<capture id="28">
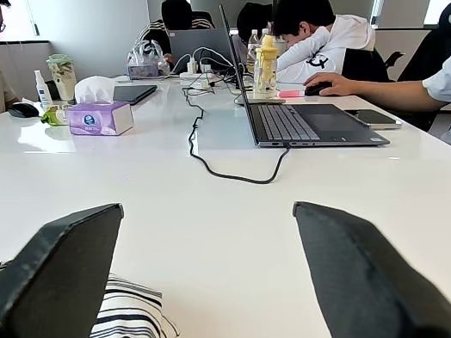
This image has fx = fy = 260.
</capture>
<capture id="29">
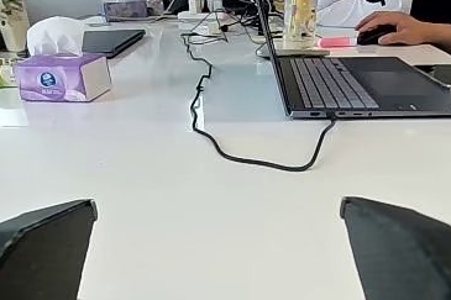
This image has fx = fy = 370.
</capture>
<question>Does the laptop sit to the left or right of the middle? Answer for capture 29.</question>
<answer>Right.</answer>
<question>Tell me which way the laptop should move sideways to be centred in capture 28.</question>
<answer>Left.</answer>
